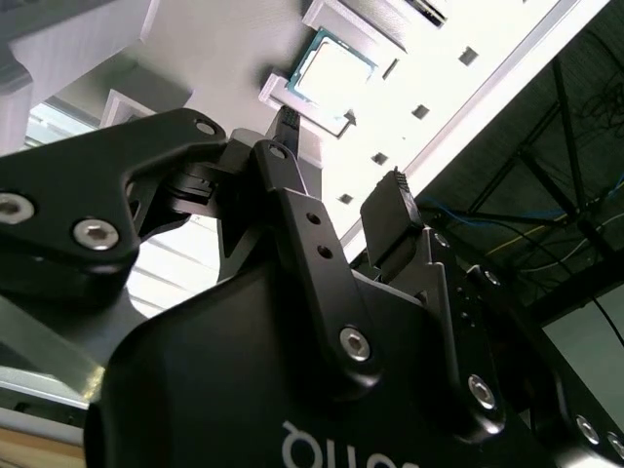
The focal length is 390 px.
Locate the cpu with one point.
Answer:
(333, 73)

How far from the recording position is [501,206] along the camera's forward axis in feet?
4.148

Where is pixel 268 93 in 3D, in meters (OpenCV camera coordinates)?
(-0.023, -0.078, 0.217)

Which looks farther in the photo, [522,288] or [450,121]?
[522,288]

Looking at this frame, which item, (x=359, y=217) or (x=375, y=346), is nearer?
(x=375, y=346)

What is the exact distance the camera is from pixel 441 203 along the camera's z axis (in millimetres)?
1276

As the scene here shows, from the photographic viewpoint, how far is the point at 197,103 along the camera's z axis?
23.4 centimetres

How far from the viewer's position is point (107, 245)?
2.51 inches

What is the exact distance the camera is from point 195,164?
0.333 ft

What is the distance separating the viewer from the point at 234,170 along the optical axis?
0.357 ft

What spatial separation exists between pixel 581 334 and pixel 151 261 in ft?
3.945

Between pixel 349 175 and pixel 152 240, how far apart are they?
168 millimetres

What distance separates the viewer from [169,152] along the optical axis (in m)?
0.091

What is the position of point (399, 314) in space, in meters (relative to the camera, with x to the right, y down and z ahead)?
(0.021, 0.019, 0.091)

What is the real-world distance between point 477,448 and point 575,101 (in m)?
1.284

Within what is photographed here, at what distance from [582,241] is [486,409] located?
1584 mm

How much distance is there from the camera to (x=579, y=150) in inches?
45.46

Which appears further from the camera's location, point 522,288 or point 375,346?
point 522,288
